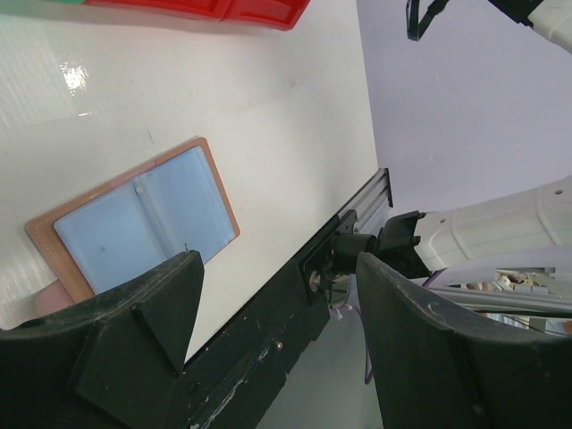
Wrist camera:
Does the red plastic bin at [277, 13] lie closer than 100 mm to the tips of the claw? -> No.
